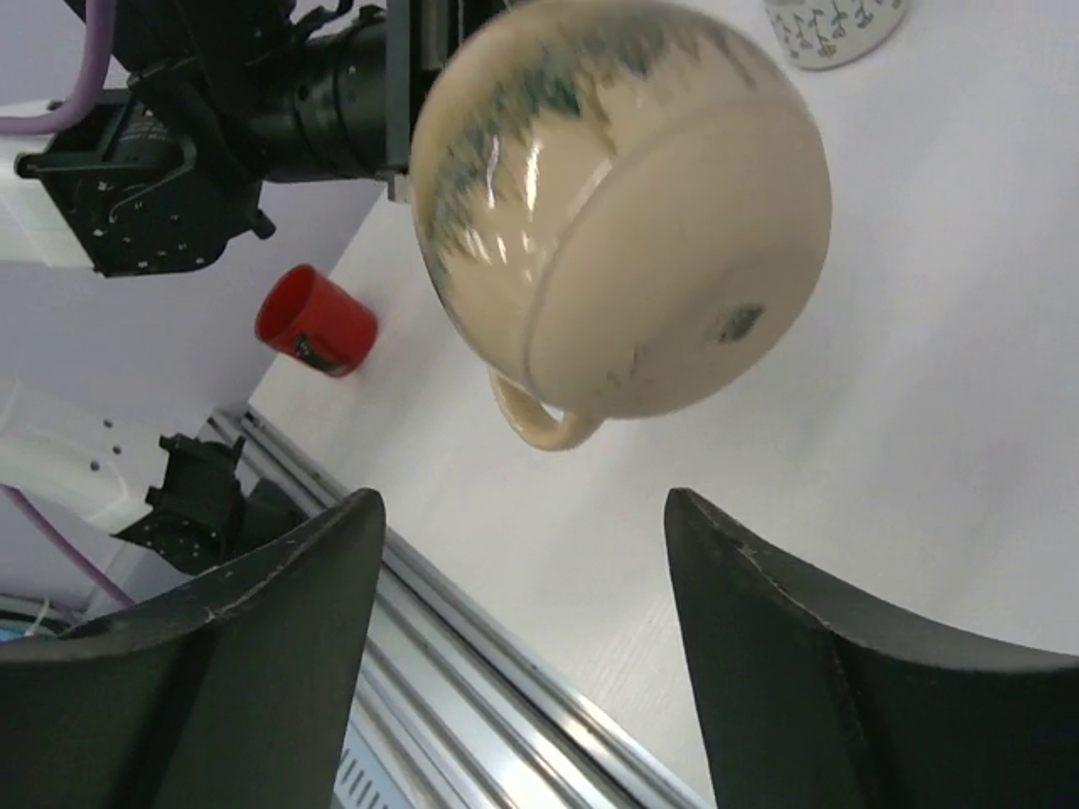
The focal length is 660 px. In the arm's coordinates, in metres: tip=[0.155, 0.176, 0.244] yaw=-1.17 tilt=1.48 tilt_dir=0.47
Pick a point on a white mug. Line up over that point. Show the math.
White mug: at (821, 34)
Going straight down, the gripper lands at: (812, 679)
Gap right in the image ≈ 0.110 m
Gap up in the image ≈ 0.393 m
Image right, in the arm's axes = (cos(yaw), sin(yaw)) = (cos(-1.17), sin(-1.17)) = (0.390, -0.921)
Image up, in the arm's axes = (-sin(yaw), cos(yaw)) = (0.921, 0.390)
Move = gap right × image right + gap up × image up = 0.110 × (0.390, -0.921) + 0.393 × (0.921, 0.390) = (0.405, 0.052) m
New position = tip + move = (0.155, 0.176) + (0.405, 0.052) = (0.560, 0.228) m
Distance to move = √(0.405² + 0.052²) = 0.408 m
Lined up to begin with (within 0.02 m)? 0.408 ≥ 0.02, so no
